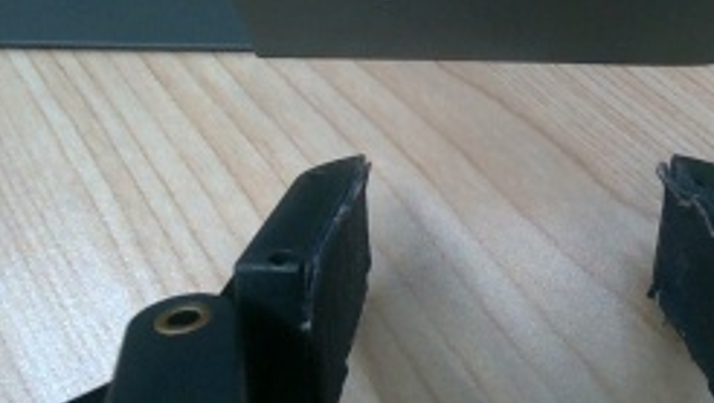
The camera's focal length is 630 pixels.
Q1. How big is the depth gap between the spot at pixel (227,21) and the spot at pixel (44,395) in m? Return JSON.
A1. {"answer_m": 0.034}

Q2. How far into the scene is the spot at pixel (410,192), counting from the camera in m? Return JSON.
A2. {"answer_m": 0.121}

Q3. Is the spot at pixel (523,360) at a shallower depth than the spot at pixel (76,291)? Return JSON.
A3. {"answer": true}

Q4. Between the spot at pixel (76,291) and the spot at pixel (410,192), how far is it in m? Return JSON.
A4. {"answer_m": 0.064}

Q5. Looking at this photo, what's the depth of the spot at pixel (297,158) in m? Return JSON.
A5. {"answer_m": 0.130}

